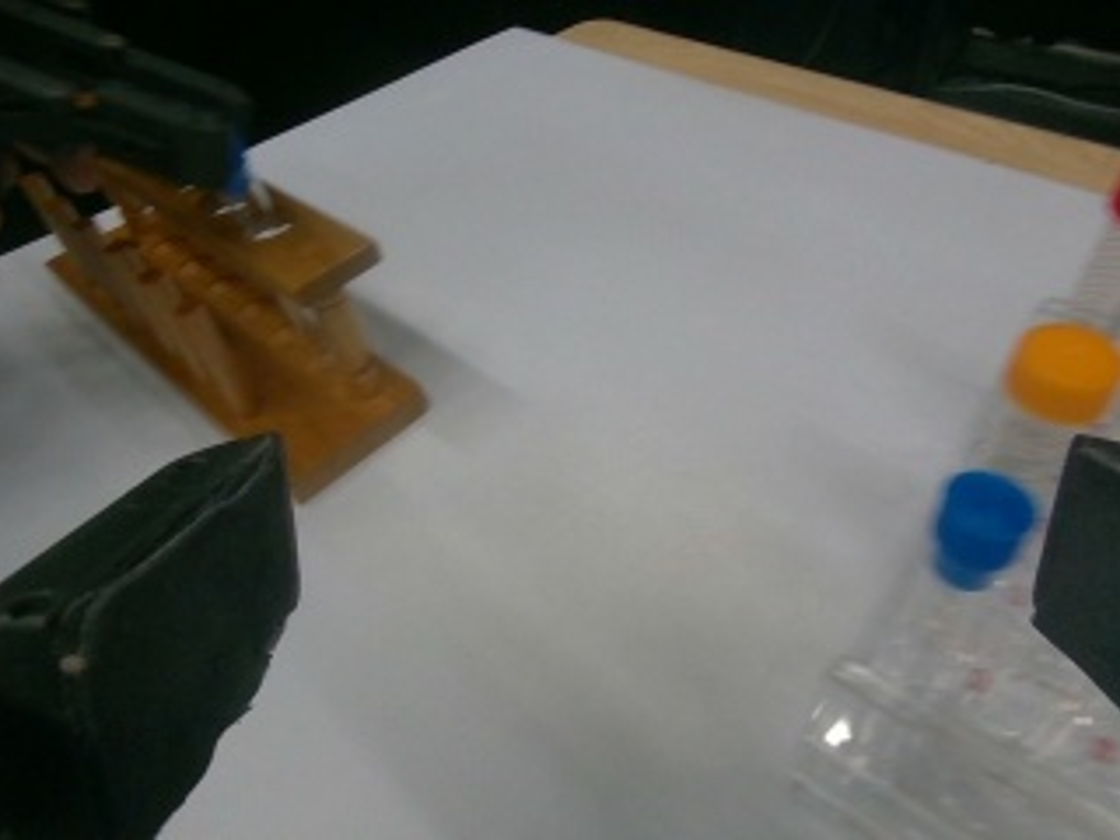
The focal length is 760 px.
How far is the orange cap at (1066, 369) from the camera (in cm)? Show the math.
Real size ≈ 2.1 cm
Edge pixels: (1042, 418), (1088, 328)
Size in pixels = √((1088 - 1042)² + (418 - 328)²) = 101 px
Distance = focal length × real size / size in pixels = 760 × 2.1 / 101 = 15.8 cm
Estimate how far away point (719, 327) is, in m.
0.35
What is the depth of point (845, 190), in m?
0.42
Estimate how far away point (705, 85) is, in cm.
53.1
